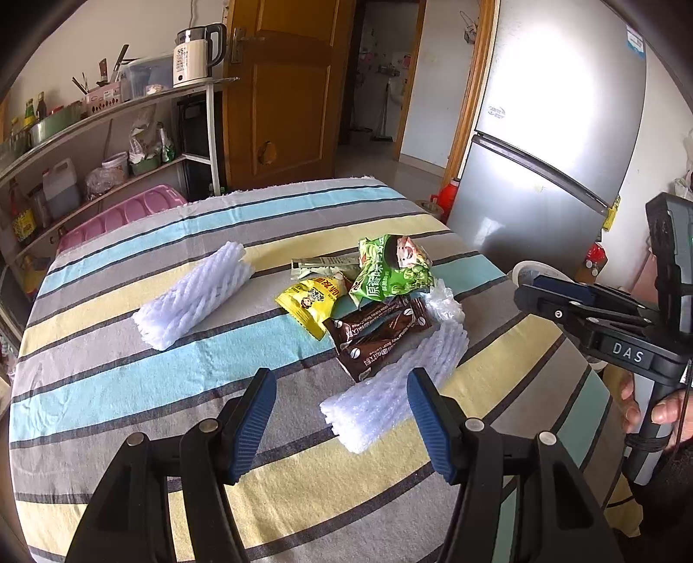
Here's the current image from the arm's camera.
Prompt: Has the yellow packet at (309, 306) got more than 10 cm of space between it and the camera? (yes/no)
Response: Yes

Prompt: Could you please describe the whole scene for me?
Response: A surface covered with a striped cloth holds several small snack packets and two white foam mesh sleeves. Behind it are metal shelves with household items, a wooden door and a silver fridge. Black gripper jaws show at the bottom, and a hand holds another gripper device on the right.

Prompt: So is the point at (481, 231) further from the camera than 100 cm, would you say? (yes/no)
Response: No

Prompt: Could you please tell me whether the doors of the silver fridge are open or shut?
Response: They are shut.

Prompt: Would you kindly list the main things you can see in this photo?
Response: I can see snack packets, foam mesh sleeves, a striped cloth, shelves, a kettle, a fridge, a wooden door and gripper devices.

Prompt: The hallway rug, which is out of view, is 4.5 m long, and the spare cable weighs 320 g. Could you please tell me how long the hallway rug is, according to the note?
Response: 4.5 m

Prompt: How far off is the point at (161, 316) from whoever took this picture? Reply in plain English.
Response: The distance from the camera to the point at (161, 316) is 15.8 cm.

